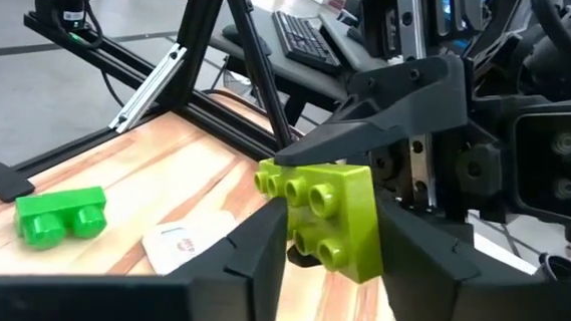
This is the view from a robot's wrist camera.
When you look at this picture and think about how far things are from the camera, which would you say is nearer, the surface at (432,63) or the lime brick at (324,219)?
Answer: lime brick at (324,219)
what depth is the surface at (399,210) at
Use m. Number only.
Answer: 0.094
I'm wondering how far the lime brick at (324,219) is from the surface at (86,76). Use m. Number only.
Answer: 1.974
